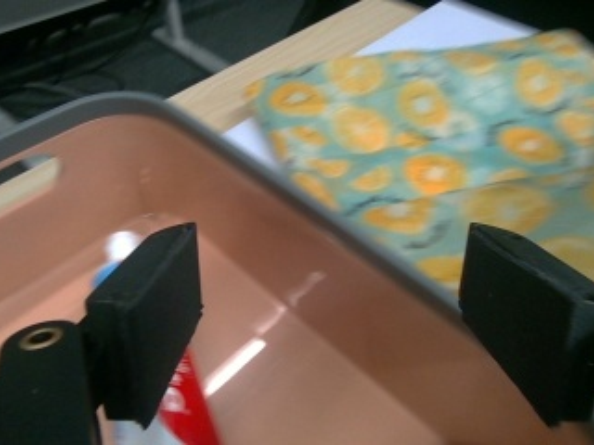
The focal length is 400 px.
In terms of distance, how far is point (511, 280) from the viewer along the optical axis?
80 mm

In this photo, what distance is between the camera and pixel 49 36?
1.76 meters

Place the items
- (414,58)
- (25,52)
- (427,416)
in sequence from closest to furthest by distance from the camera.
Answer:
(427,416), (414,58), (25,52)

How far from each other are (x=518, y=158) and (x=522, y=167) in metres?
0.01

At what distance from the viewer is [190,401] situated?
0.17 metres

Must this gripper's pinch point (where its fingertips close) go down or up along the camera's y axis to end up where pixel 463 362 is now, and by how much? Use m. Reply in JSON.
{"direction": "down", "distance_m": 0.045}

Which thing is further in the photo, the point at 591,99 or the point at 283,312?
the point at 591,99

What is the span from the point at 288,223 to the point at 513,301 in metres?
0.11

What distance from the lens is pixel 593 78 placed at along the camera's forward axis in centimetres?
37.5

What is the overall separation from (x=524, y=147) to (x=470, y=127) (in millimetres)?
45

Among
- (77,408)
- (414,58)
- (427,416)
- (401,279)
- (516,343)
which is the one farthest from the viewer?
(414,58)

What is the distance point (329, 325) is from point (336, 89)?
0.708 feet

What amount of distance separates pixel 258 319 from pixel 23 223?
0.14m

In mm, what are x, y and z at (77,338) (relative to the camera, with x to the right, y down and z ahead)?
(-34, 18, 62)

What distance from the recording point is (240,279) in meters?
0.24

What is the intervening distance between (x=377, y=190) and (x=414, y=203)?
28mm

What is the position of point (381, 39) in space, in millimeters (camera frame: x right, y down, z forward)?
(96, -207, 455)

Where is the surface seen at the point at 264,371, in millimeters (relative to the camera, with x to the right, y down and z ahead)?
(-17, 77, 206)

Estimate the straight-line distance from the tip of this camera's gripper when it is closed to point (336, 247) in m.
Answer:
0.05

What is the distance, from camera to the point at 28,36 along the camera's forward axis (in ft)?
5.52

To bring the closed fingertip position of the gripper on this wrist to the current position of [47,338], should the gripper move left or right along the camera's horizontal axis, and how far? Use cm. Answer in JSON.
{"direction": "left", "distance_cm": 4.9}

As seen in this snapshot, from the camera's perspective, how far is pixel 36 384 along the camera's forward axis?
53 mm

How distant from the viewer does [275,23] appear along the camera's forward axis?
1.97 m

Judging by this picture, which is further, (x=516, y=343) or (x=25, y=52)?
(x=25, y=52)

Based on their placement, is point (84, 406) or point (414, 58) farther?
point (414, 58)

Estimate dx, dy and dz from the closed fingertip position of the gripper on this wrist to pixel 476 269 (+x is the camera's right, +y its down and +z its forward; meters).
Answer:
(0.032, 0.003, -0.022)

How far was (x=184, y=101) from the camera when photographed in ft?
1.28
